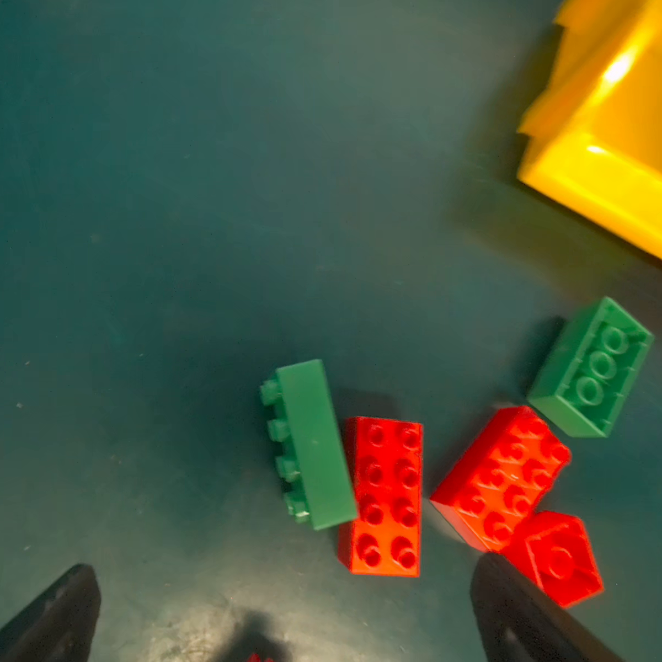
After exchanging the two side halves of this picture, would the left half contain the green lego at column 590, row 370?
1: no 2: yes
2
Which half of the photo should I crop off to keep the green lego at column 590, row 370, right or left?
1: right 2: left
2
